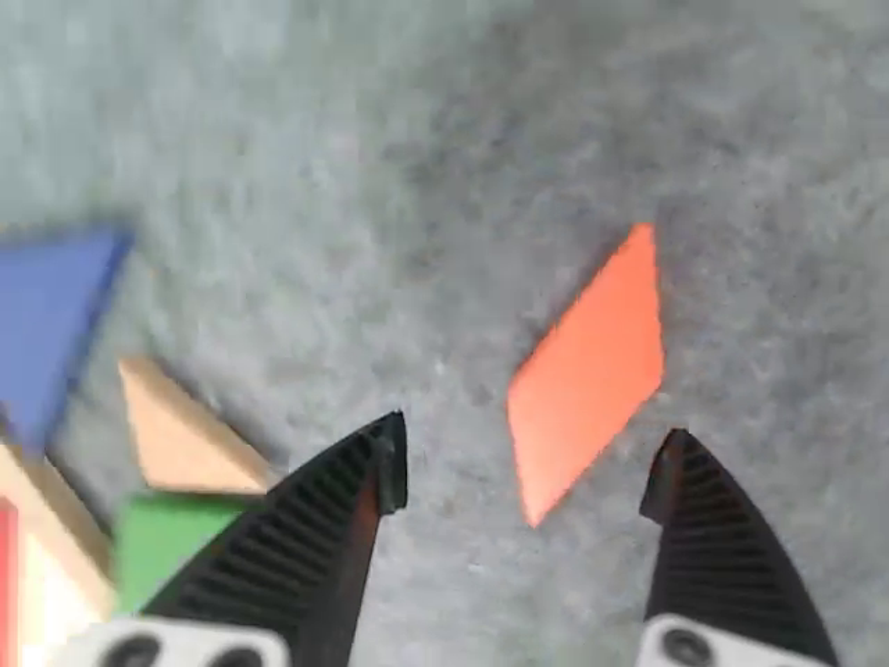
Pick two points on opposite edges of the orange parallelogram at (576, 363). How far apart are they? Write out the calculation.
Real size: about 2.8 cm
Edges: (543, 336), (635, 411)
Apparent size = sqrt((635 - 543)^2 + (411 - 336)^2) = 119 px
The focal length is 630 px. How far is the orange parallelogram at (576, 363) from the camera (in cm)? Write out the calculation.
Depth = focal length * real size / apparent size = 630 * 2.8 / 119 = 14.8 cm
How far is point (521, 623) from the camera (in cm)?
17.3
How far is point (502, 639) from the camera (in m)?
0.176
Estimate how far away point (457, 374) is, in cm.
15.5
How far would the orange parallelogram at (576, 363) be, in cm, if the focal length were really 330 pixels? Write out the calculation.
Depth = focal length * real size / apparent size = 330 * 2.8 / 119 = 7.8 cm
